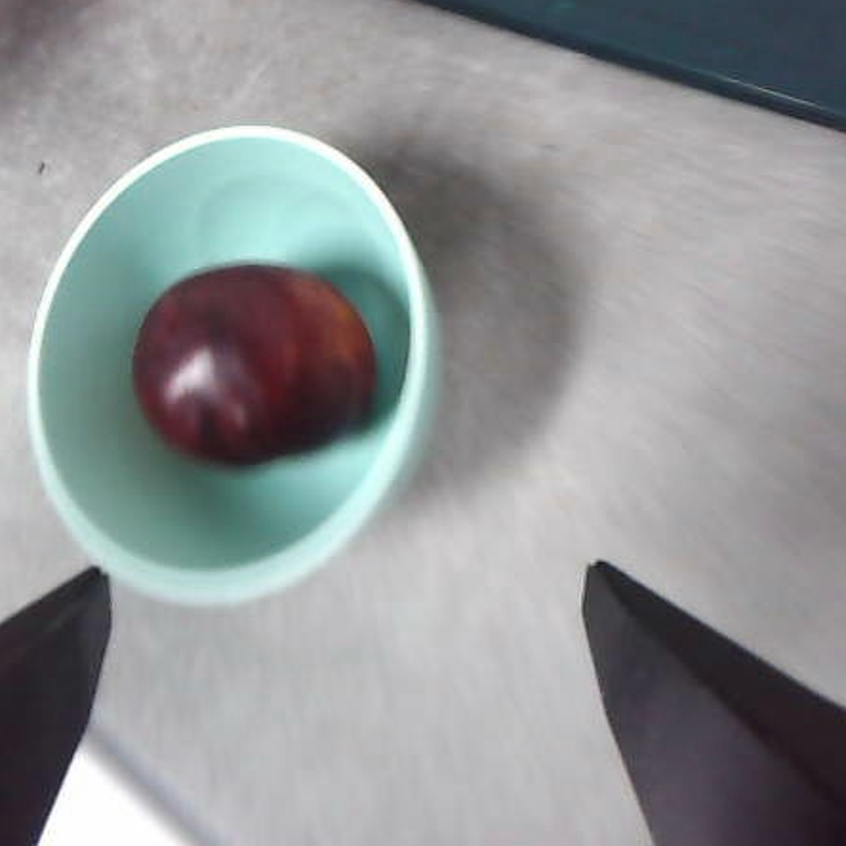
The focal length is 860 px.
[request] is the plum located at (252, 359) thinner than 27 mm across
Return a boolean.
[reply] False
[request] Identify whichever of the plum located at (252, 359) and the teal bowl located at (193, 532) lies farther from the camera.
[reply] teal bowl
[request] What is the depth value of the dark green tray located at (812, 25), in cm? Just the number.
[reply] 22.1
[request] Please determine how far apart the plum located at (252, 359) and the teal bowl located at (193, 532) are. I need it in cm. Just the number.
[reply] 6.3
